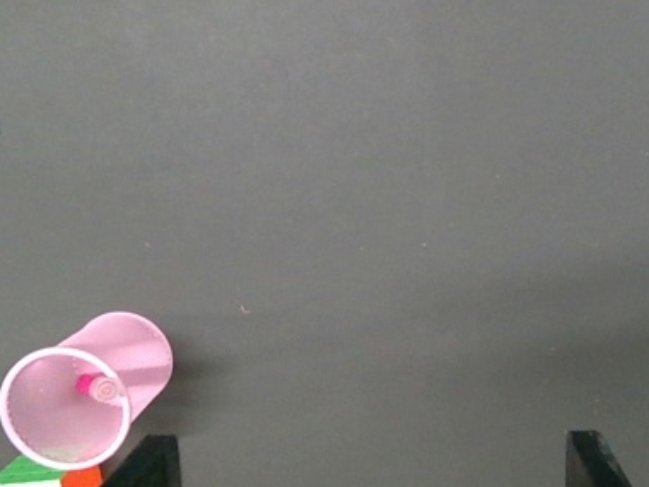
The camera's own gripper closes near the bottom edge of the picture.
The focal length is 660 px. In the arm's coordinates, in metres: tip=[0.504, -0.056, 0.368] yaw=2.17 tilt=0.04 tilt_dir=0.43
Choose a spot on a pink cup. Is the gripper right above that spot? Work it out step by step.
Pink cup: at (72, 397)
Where the gripper would land: (407, 244)
Gap right in the image ≈ -0.263 m
Gap up in the image ≈ -0.111 m
Image right, in the arm's axes = (cos(yaw), sin(yaw)) = (cos(2.17), sin(2.17)) = (-0.564, 0.826)
Image up, in the arm's axes = (-sin(yaw), cos(yaw)) = (-0.826, -0.564)
Move = gap right × image right + gap up × image up = -0.263 × (-0.564, 0.826) + (-0.111) × (-0.826, -0.564) = (0.240, -0.155) m
Goal = tip + move = (0.504, -0.056) + (0.240, -0.155) = (0.744, -0.211) m
Distance to move = √(0.240² + (-0.155)²) = 0.286 m
Lined up (within 0.02 m)? 0.286 ≥ 0.02, so no
